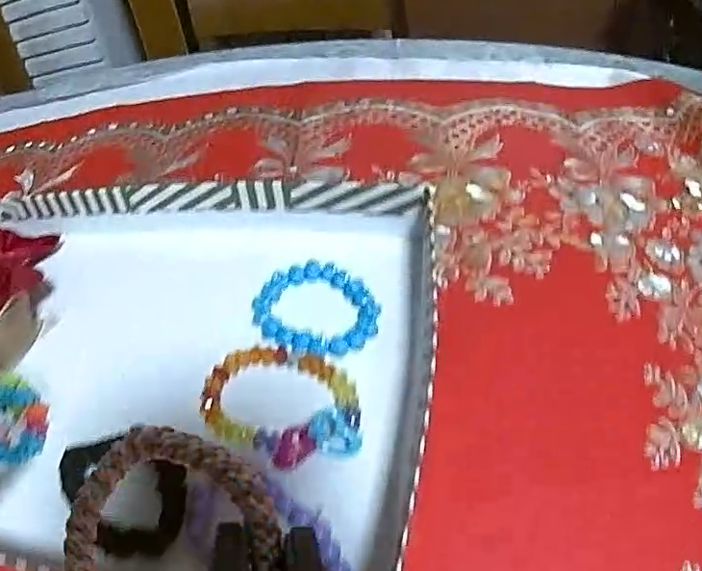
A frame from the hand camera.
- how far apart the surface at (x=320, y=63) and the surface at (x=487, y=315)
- roughly 12.5 in
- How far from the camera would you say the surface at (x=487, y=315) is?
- roughly 11.6 in
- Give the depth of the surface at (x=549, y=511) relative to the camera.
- roughly 8.7 in
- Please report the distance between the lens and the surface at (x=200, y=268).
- roughly 12.8 in
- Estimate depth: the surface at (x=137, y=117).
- roughly 18.7 in
